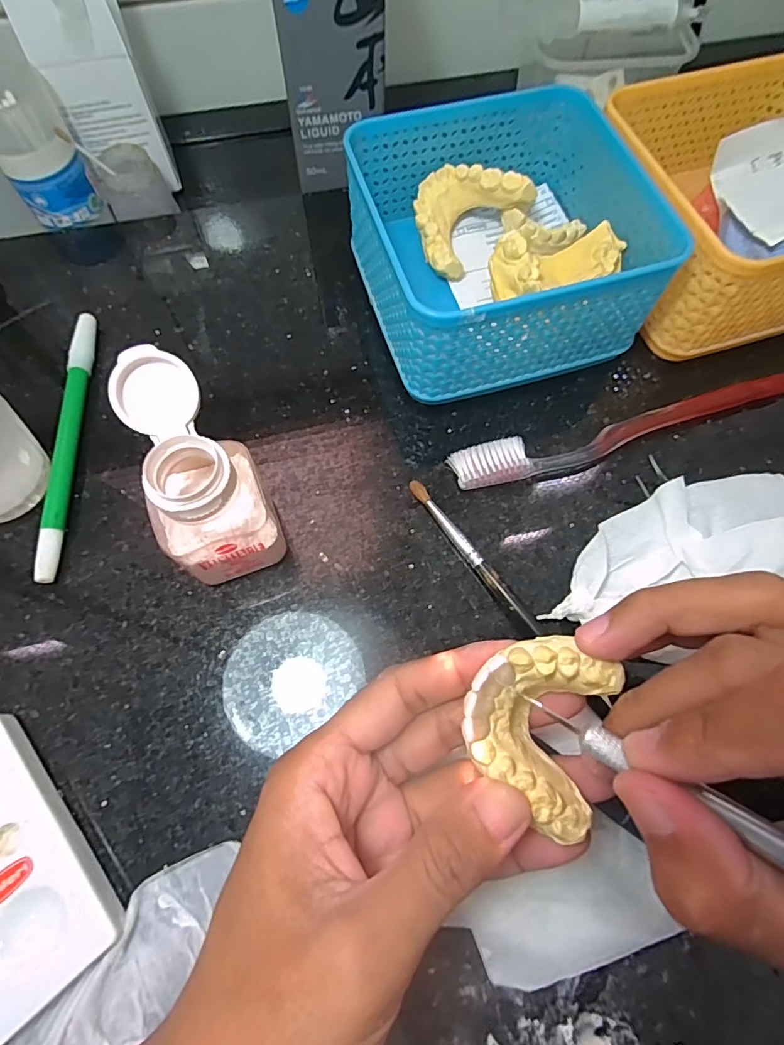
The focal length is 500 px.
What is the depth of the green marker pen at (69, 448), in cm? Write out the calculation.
Edges: (89, 313), (43, 585)
Real span across the view ~ 13.3 cm
Span in pixels = sqrt((89 - 43)**2 + (585 - 313)**2) = 276 px
Distance = focal length * real span / span in pixels = 500 * 13.3 / 276 = 24.1 cm
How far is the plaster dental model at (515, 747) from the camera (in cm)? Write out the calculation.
Edges: (563, 636), (564, 846)
Real span across the view ~ 6.2 cm
Span in pixels = sqrt((564 - 563)**2 + (846 - 636)**2) = 210 px
Distance = focal length * real span / span in pixels = 500 * 6.2 / 210 = 14.8 cm
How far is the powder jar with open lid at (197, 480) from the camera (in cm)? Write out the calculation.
Edges: (132, 346), (240, 577)
Real span across the view ~ 10.2 cm
Span in pixels = sqrt((240 - 132)**2 + (577 - 346)**2) = 255 px
Distance = focal length * real span / span in pixels = 500 * 10.2 / 255 = 20.0 cm
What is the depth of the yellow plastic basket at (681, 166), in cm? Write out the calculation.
Edges: (696, 70), (741, 346)
Real span across the view ~ 15.0 cm
Span in pixels = sqrt((741 - 696)**2 + (346 - 70)**2) = 280 px
Distance = focal length * real span / span in pixels = 500 * 15.0 / 280 = 26.8 cm
